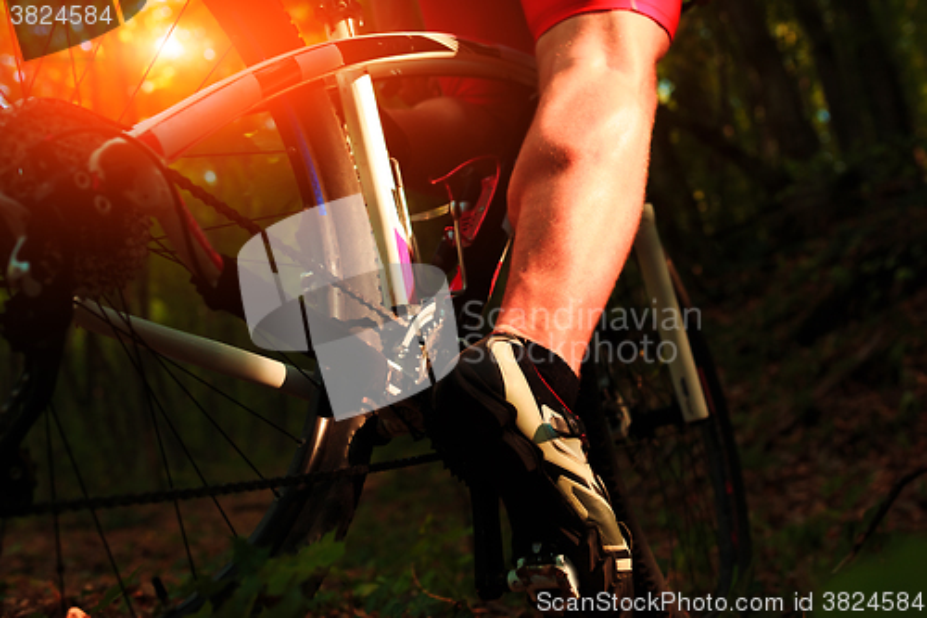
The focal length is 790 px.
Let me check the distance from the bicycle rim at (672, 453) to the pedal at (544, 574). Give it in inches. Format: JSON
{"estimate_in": 21.8}
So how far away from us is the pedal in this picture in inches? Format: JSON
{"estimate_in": 24.9}
